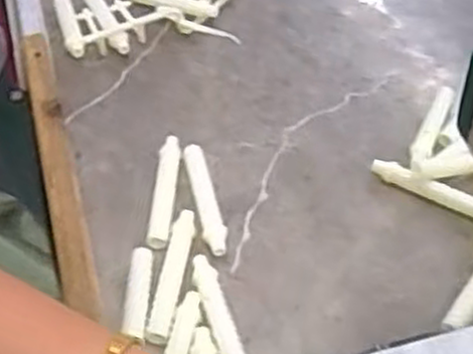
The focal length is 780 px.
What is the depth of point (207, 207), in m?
0.540
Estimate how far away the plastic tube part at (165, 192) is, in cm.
54.5
